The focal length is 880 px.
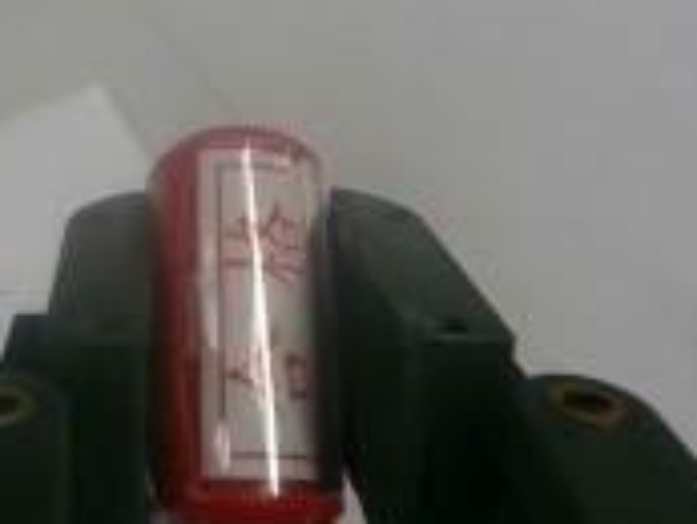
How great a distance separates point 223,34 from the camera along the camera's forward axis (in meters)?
0.239

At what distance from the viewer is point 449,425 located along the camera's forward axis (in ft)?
0.261

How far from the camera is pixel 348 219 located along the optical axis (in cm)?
9.8

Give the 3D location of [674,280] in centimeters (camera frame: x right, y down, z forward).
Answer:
(7.5, 0.4, 23.0)

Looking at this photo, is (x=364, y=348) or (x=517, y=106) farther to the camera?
(x=517, y=106)

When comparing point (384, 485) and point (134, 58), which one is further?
point (134, 58)

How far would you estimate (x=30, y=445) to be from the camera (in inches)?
2.49

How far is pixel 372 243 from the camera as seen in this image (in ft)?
0.307

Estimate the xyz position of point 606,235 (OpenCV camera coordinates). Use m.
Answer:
(0.061, -0.007, 0.232)

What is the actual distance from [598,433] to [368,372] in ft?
0.073

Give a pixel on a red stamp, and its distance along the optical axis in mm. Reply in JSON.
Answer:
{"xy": [239, 328], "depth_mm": 93}

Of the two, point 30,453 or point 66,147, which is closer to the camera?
point 30,453

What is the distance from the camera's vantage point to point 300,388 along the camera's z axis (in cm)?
9.3

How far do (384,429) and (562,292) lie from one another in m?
0.146

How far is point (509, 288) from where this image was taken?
219 mm

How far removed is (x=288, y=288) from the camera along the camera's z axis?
9.6 centimetres

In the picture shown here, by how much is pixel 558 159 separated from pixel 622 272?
0.109ft

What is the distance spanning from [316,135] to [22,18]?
0.088m
